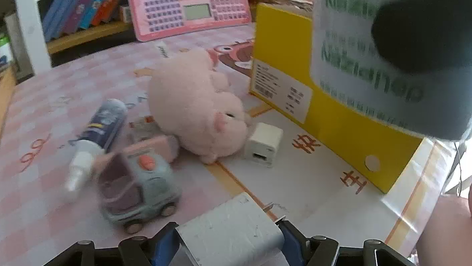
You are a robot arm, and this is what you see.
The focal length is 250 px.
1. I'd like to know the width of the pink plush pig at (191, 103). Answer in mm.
About 66 millimeters, judging by the image.
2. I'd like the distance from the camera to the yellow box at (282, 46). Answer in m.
About 0.236 meters.
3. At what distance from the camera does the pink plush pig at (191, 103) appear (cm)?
Close to 19.4 centimeters.
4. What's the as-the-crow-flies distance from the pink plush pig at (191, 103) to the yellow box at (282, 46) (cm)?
Approximately 12.2 centimeters.
